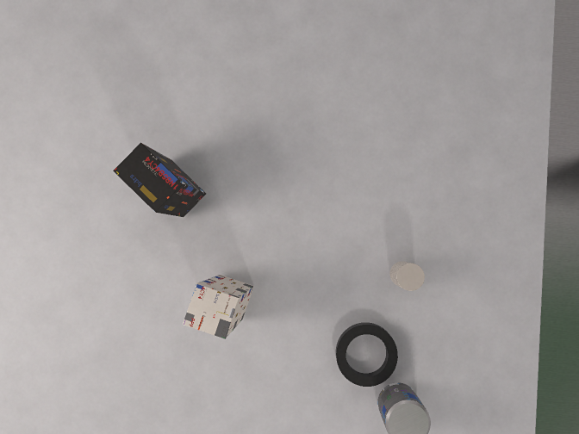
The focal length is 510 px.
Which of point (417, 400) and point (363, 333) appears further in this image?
point (363, 333)

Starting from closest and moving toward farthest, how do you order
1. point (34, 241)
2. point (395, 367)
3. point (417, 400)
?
1. point (417, 400)
2. point (395, 367)
3. point (34, 241)

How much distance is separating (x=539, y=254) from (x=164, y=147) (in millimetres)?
733

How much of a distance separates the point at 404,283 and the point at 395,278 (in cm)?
2.6

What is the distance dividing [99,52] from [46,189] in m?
0.280

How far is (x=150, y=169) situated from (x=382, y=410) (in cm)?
55.6

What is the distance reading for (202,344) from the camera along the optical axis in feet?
3.120

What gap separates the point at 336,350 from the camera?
3.010 ft

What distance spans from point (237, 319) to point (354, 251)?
254 millimetres

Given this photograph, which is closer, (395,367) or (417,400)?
(417,400)

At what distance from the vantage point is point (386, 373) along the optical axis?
0.909m

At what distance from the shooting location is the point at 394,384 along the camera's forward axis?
91.7 centimetres

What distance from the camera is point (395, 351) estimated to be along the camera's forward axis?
91.0cm

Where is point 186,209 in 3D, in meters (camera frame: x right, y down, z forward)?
(-0.188, -0.013, 0.935)

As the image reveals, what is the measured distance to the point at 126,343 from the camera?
0.958 m

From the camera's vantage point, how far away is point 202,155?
96.7cm

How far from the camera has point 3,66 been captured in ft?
3.258

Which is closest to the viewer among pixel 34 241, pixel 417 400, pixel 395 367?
pixel 417 400

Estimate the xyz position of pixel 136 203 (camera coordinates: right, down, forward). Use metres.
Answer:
(-0.288, -0.025, 0.969)

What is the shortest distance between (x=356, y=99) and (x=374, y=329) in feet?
1.410

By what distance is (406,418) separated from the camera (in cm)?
82.0

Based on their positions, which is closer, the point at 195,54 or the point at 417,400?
the point at 417,400

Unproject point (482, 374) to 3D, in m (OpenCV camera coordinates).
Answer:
(0.357, 0.290, 0.924)
